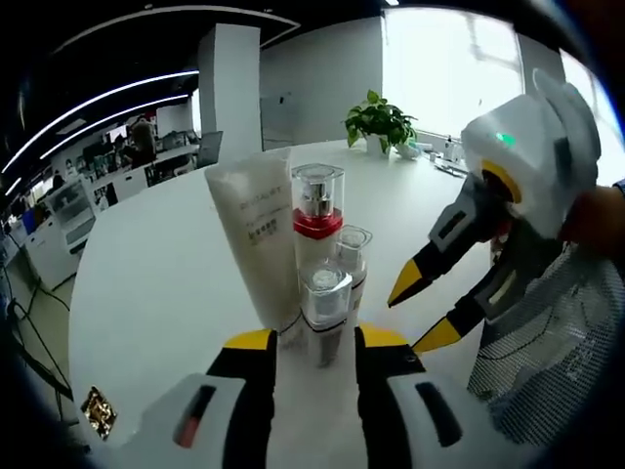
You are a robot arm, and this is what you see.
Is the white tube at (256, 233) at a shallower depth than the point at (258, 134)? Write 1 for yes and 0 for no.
1
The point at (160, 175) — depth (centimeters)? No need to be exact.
208 centimeters
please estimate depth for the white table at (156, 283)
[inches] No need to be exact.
10 inches
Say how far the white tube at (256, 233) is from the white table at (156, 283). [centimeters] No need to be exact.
27 centimeters
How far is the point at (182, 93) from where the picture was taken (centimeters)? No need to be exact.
342 centimeters
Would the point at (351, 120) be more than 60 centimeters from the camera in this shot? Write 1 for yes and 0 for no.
1
